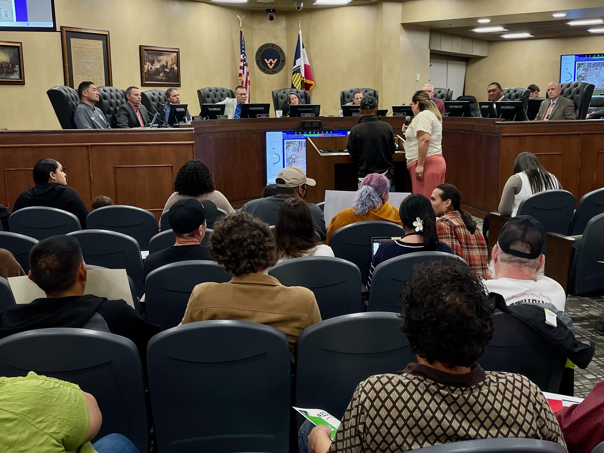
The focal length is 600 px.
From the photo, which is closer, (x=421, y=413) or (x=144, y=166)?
(x=421, y=413)

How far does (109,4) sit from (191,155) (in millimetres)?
4569

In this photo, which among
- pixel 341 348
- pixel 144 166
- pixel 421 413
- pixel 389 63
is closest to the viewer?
pixel 421 413

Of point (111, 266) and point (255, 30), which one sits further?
point (255, 30)

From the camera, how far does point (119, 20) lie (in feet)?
30.7

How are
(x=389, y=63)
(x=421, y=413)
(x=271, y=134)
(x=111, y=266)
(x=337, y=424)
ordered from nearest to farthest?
(x=421, y=413)
(x=337, y=424)
(x=111, y=266)
(x=271, y=134)
(x=389, y=63)

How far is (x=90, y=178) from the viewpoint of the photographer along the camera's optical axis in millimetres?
5843

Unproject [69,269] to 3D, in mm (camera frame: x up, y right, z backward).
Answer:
(-139, -743, -1864)

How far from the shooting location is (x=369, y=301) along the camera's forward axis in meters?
2.66

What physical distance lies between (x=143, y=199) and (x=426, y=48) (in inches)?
323

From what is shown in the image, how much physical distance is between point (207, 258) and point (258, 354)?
3.14ft

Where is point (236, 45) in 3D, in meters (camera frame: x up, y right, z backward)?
(3.59, -1.31, -11.72)

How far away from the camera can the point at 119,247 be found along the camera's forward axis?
309 cm

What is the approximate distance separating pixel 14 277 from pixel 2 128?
21.5 feet

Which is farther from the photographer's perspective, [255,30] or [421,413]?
[255,30]

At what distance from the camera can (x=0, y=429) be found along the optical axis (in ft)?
3.76

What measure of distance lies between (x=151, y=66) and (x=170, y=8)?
110cm

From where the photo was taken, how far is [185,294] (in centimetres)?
243

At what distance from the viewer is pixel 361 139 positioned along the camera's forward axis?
20.3ft

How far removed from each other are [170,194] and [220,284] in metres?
4.26

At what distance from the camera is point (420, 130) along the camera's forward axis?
19.4ft

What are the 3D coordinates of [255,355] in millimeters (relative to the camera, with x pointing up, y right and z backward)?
(-378, -137, -1741)

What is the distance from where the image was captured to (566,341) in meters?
1.85
